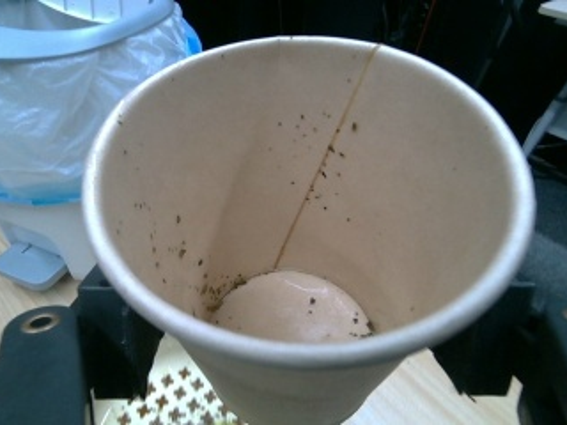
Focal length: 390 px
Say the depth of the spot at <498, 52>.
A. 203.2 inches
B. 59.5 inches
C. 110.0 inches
B
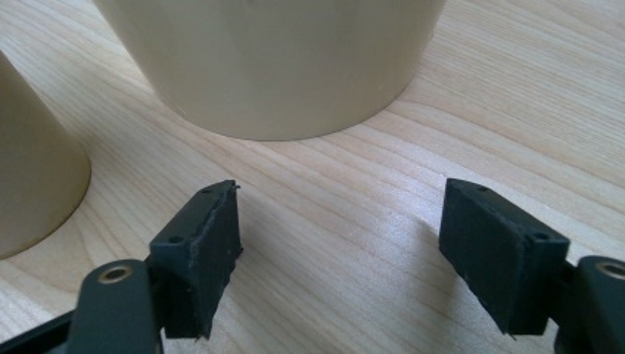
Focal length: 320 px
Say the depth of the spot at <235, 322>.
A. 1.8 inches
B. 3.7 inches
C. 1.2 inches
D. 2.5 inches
B
